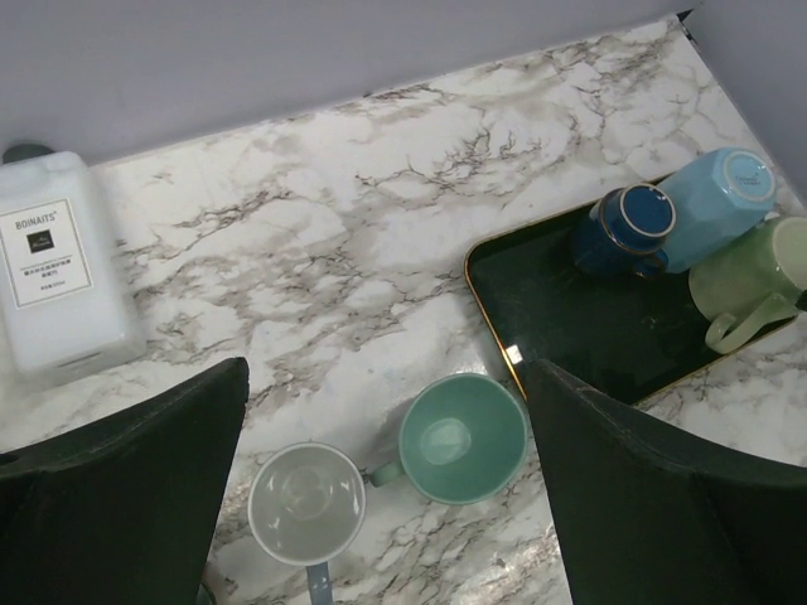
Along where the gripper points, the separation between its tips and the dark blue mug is 224 millimeters.
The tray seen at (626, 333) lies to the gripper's right.
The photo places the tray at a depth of 458 millimeters.
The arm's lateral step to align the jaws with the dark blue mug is 183 millimeters to the right.
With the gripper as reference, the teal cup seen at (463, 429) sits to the right.
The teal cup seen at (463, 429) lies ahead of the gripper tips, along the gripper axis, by 101 millimeters.
